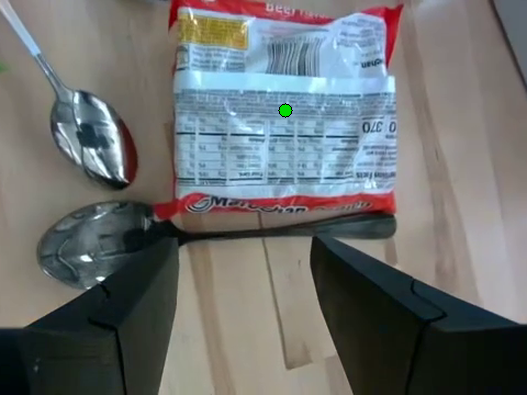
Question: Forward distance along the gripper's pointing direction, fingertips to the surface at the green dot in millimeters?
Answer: 87

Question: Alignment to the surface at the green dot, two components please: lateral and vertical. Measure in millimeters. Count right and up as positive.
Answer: (22, 33)

